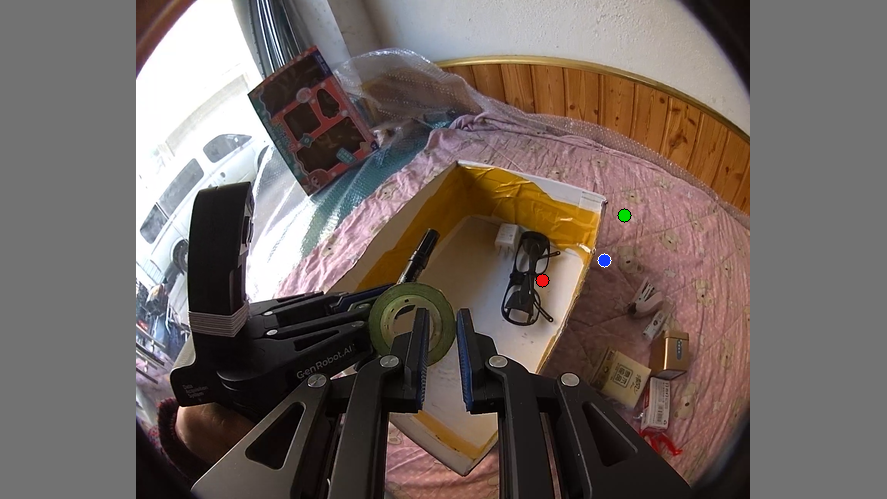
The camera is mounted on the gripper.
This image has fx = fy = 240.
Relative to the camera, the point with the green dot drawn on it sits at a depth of 34 centimetres.
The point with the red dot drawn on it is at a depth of 31 centimetres.
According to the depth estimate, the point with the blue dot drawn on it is 30 centimetres from the camera.
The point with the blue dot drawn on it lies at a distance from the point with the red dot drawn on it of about 11 centimetres.
